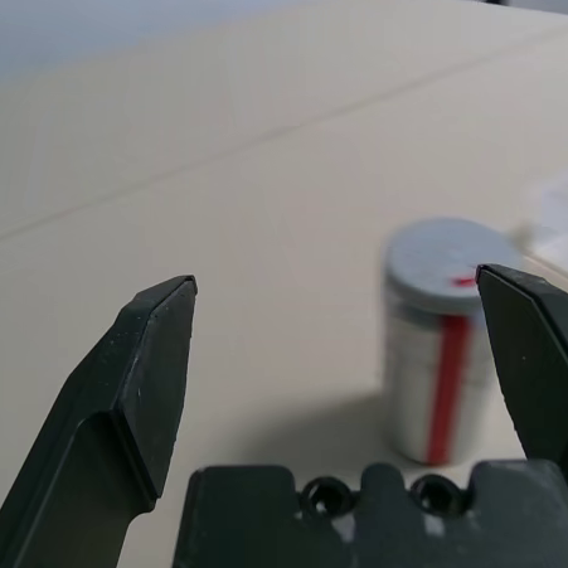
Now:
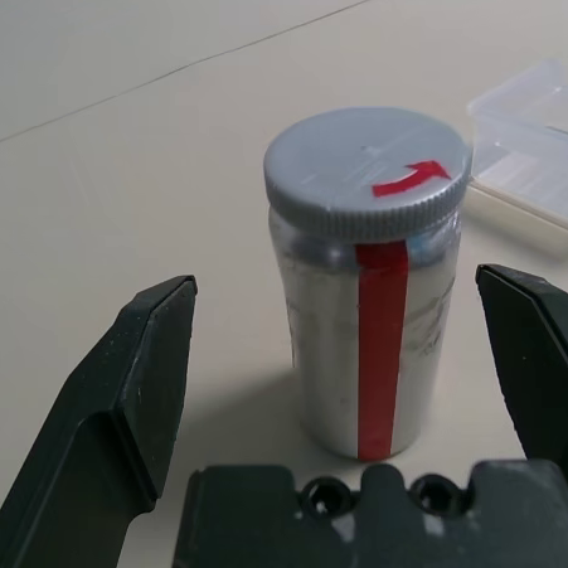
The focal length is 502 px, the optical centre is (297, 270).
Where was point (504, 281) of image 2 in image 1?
on the gripper
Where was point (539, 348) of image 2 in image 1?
on the gripper
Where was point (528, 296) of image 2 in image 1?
on the gripper
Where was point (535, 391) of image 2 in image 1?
on the gripper
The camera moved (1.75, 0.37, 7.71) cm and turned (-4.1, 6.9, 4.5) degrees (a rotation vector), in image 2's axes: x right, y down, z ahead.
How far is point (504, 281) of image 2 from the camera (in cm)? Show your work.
Same point in image 1: it moves with the camera, so can't triangulate
Depth by eye ≈ 10.9 cm
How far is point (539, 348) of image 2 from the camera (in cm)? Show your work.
Same point in image 1: it moves with the camera, so can't triangulate
Depth by eye ≈ 9.3 cm
